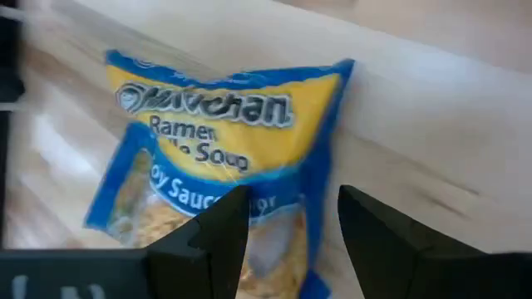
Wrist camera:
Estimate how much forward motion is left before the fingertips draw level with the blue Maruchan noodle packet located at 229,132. 0.012 m
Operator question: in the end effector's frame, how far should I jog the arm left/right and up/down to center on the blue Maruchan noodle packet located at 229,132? Left 0.027 m, up 0.023 m
